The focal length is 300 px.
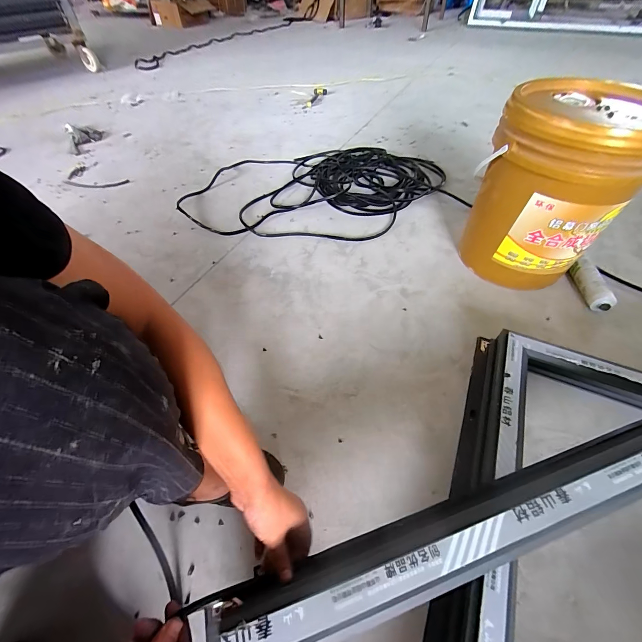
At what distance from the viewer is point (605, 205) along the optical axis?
1.853 feet

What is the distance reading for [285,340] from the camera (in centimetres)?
68.3

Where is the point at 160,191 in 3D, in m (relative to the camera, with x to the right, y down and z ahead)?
(-0.597, -0.483, 1.123)

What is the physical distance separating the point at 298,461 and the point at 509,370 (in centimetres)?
40.0

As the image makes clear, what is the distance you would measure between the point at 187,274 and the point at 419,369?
648mm

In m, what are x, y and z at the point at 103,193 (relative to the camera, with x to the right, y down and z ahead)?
(-0.794, -0.466, 1.103)

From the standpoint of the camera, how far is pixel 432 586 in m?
0.298

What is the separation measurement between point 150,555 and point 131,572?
29mm

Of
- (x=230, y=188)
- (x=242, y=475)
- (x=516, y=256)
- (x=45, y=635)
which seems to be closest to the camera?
(x=242, y=475)

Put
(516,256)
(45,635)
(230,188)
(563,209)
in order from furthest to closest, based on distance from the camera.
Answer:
(230,188), (516,256), (563,209), (45,635)

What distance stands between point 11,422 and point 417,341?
0.649 meters

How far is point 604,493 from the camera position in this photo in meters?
0.342

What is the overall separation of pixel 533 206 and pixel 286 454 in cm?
67.7

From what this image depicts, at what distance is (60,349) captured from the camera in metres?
0.125

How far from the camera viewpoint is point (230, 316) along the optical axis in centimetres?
71.7

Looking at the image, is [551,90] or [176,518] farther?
[551,90]

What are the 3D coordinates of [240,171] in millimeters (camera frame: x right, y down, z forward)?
(-315, -585, 1180)

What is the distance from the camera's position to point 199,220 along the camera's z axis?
957mm

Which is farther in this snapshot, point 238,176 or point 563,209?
point 238,176

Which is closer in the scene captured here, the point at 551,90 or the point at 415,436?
the point at 415,436

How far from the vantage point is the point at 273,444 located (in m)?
0.538

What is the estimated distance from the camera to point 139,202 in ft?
3.518

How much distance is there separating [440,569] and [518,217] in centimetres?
64.9
